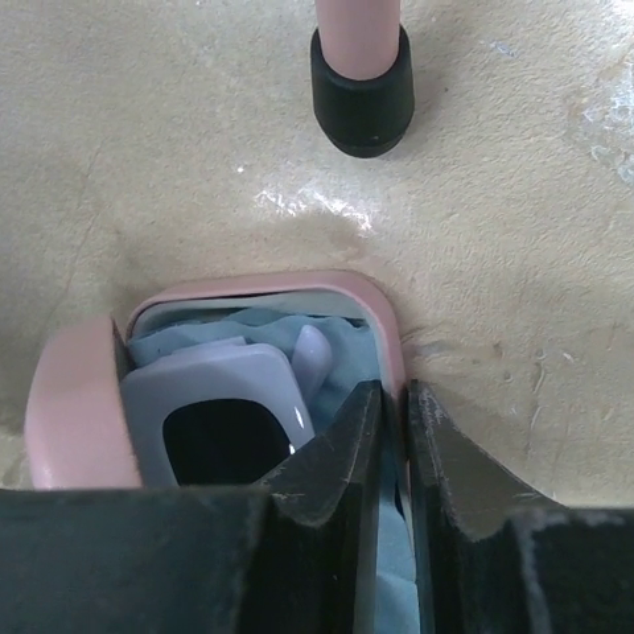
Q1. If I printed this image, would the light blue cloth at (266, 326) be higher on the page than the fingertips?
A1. Yes.

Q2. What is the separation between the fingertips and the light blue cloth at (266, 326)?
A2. 4.1 cm.

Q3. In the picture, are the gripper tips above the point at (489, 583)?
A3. Yes.

